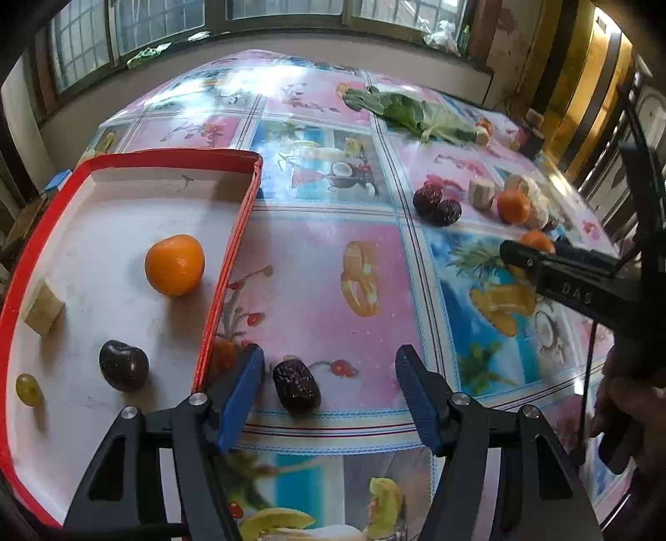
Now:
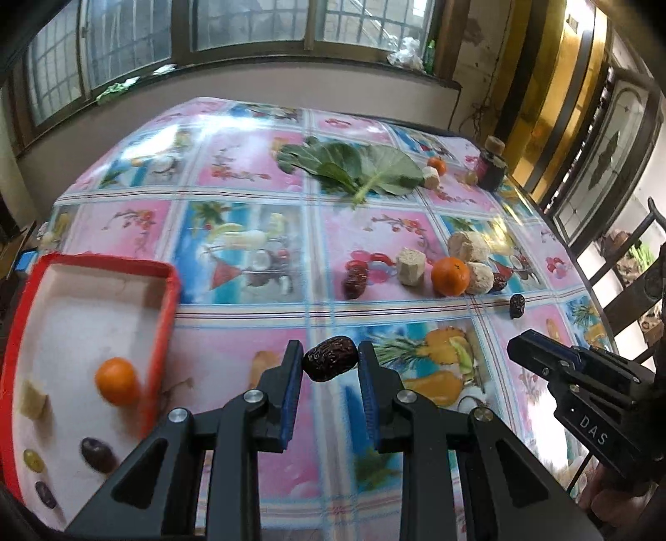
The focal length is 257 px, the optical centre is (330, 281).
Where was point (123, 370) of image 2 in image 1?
[188, 246]
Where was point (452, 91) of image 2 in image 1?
[485, 75]
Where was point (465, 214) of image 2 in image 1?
[512, 169]
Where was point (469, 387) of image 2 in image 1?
[541, 303]
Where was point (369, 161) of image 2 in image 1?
[426, 114]
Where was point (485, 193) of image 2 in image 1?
[527, 159]
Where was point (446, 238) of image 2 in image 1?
[501, 181]
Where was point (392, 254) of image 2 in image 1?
[461, 183]
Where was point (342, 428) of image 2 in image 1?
[444, 323]
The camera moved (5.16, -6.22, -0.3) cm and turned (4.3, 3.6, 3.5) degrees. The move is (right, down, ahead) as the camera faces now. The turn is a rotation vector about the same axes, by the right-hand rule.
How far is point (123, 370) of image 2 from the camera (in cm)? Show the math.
Same point in image 1: (188, 246)
Lens distortion: too large to triangulate
Estimated depth ~ 11.5 cm
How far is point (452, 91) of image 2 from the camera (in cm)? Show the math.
Same point in image 1: (485, 75)
Lens distortion: too large to triangulate
Estimated depth ~ 91.3 cm
